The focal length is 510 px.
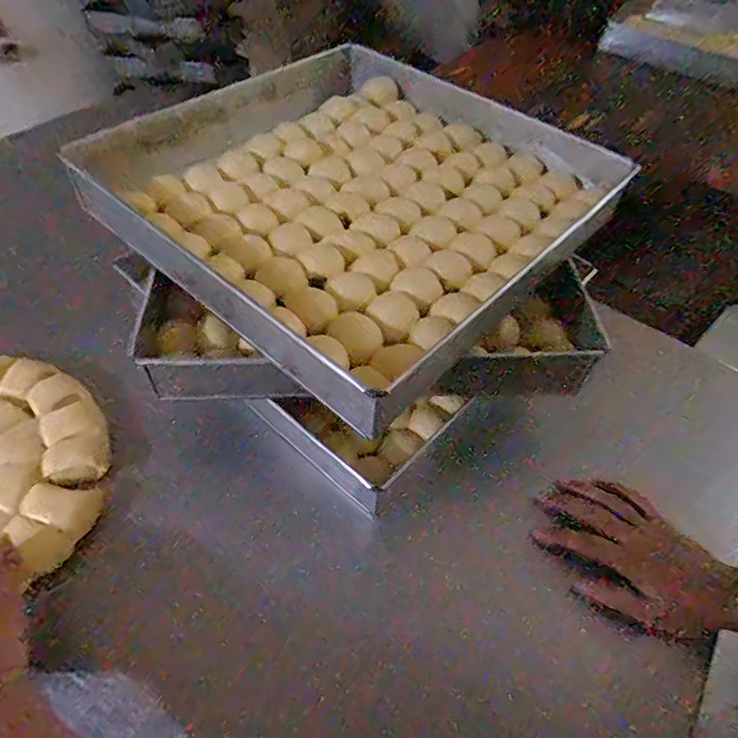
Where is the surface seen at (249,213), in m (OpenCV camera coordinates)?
(-0.116, -0.151, 0.498)

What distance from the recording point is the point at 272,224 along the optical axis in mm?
496

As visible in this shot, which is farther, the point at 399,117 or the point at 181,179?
the point at 399,117

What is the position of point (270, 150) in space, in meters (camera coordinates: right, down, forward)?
(-0.108, -0.239, 0.562)

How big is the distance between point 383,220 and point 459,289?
4.46 inches

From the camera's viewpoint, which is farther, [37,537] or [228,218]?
[228,218]

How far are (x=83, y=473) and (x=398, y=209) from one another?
15.44 inches

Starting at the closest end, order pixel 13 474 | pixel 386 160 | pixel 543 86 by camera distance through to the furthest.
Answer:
pixel 13 474
pixel 543 86
pixel 386 160

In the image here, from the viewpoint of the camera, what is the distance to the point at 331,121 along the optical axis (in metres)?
0.615

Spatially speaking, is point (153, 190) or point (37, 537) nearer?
point (37, 537)

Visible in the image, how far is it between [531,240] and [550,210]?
0.057 m

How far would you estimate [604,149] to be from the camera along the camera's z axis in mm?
520

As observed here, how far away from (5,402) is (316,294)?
1.105ft

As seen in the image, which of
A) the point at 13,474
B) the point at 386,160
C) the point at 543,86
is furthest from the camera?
the point at 386,160

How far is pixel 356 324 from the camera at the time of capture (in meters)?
0.418

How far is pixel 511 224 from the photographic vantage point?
508 mm

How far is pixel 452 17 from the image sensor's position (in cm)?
53.6

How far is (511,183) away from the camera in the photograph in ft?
1.792

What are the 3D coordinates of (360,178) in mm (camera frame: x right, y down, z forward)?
(-9, -206, 556)

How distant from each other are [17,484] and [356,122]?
0.520 m

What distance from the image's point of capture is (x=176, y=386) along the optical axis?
477 millimetres

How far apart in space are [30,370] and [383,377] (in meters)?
0.372

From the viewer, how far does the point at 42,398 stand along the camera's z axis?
50.4 cm
